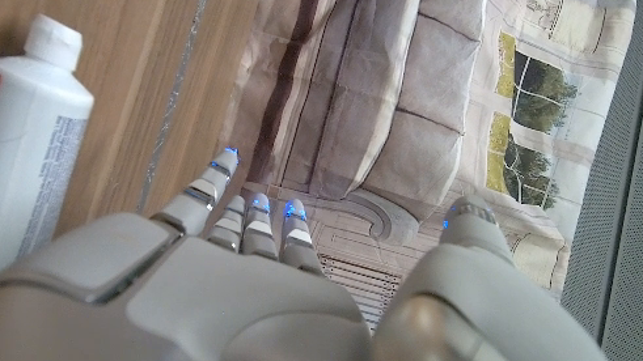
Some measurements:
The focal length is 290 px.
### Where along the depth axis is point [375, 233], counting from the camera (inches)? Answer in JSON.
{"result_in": 24.9}

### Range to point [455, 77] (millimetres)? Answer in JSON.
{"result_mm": 623}

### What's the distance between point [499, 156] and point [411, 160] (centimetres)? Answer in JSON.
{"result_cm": 19.4}

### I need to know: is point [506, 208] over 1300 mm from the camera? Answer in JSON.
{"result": false}

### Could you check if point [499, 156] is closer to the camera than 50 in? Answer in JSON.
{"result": true}

